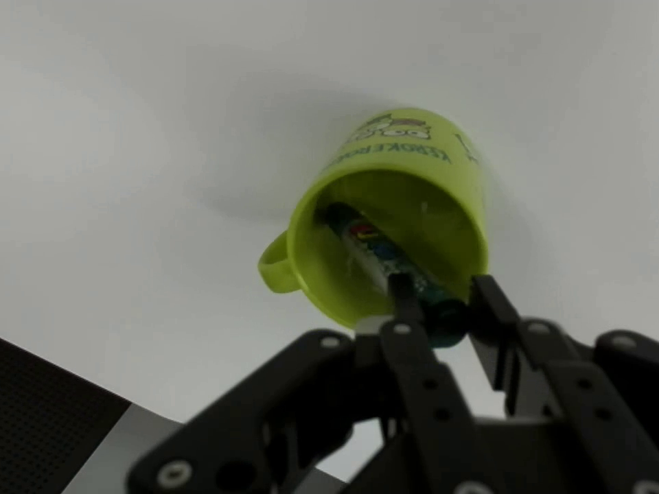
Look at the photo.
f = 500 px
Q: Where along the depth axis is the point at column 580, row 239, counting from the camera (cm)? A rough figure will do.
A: 28cm.
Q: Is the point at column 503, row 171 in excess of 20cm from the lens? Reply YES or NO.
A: YES.
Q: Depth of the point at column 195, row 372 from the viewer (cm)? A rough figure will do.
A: 41cm.
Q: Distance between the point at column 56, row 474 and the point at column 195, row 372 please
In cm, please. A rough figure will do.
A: 48cm.
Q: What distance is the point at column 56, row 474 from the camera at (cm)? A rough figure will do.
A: 73cm.
